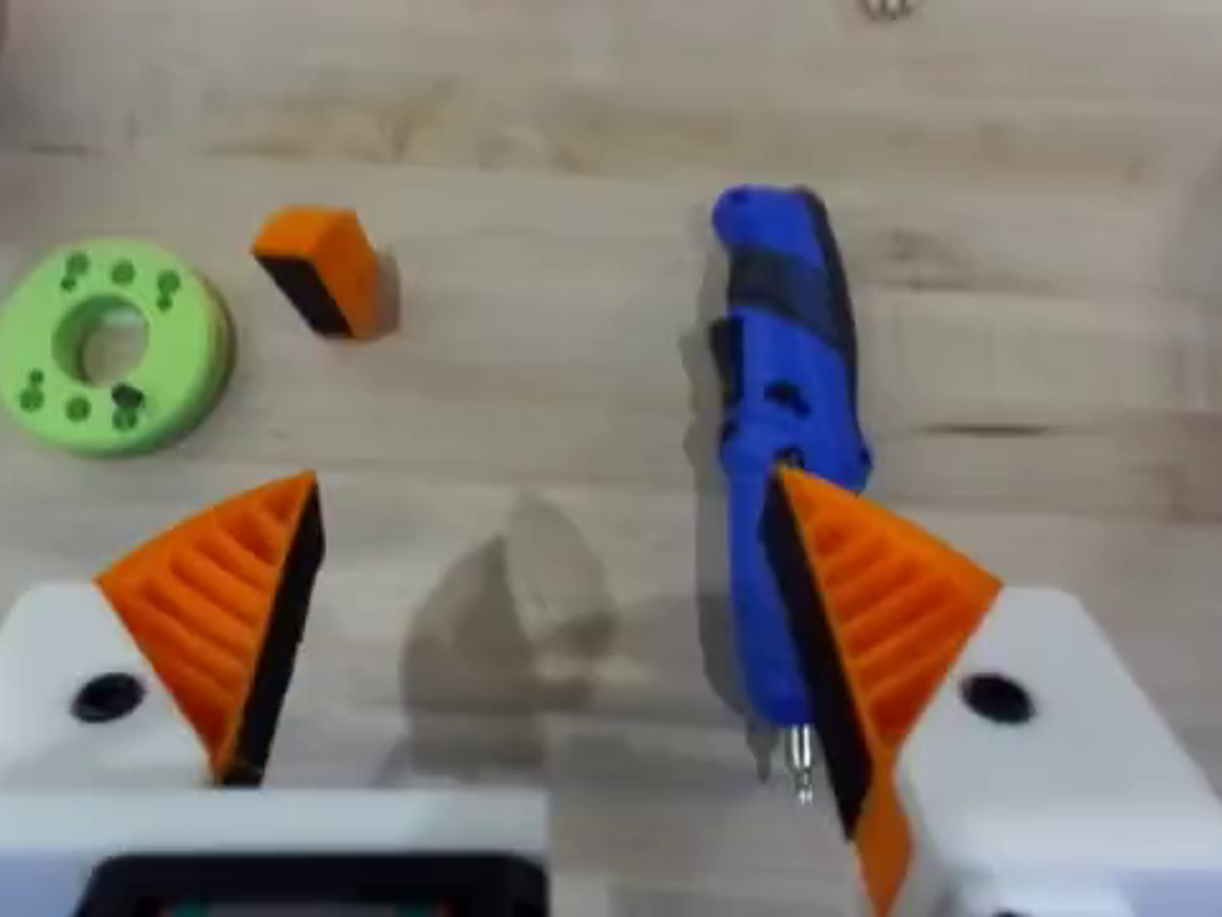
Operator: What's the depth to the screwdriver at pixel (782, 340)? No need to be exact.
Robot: approx. 34 cm
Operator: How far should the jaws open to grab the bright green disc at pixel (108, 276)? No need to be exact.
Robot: approx. 9 cm
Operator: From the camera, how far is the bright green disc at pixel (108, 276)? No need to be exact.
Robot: approx. 37 cm
